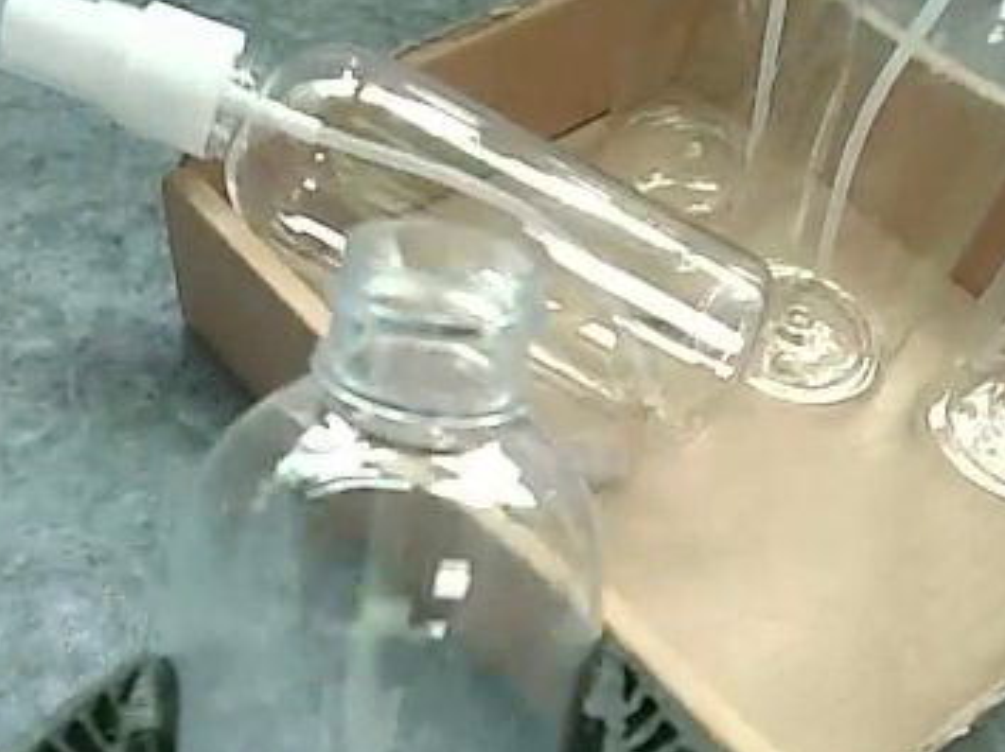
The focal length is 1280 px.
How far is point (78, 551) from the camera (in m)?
0.230
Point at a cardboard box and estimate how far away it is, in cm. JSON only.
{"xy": [836, 603], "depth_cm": 23.5}
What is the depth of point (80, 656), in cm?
21.8
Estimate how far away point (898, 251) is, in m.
0.263
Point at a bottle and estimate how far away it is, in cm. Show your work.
Location: (381, 603)
Opposite edges: (178, 664), (574, 698)
Apparent size = √((574 - 178)² + (698 - 664)²) = 397 px
Real size ≈ 3.8 cm
Depth = focal length × real size / apparent size = 1280 × 3.8 / 397 = 12.3 cm
